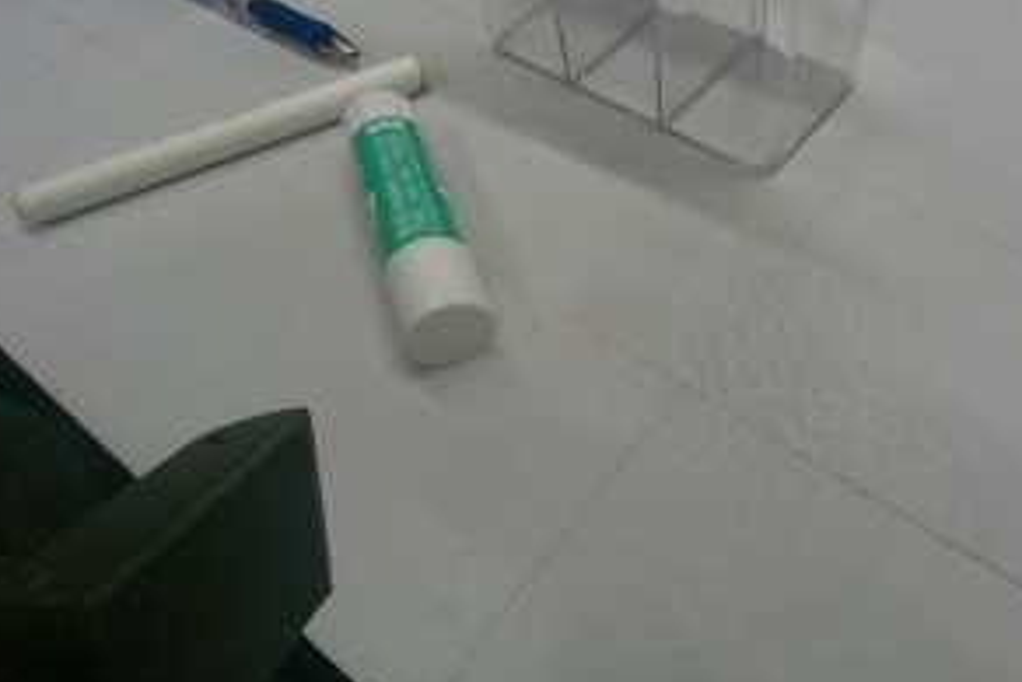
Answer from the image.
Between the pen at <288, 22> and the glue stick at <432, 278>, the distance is 7 inches.
